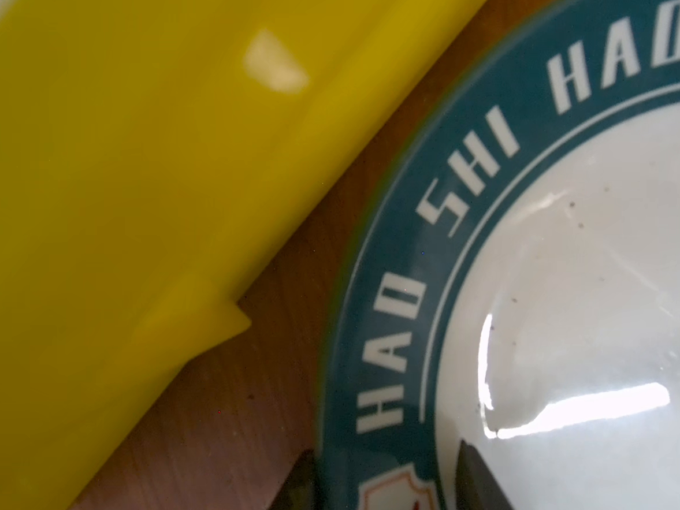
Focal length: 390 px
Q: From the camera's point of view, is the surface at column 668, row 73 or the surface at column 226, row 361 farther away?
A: the surface at column 226, row 361
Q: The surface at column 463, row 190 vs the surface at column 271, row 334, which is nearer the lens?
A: the surface at column 463, row 190
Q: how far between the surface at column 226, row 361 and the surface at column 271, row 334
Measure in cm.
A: 1.6 cm
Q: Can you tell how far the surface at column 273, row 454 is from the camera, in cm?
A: 12.8 cm
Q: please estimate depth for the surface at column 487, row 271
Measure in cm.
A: 9.9 cm
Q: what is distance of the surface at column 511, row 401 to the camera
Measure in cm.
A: 10.0 cm
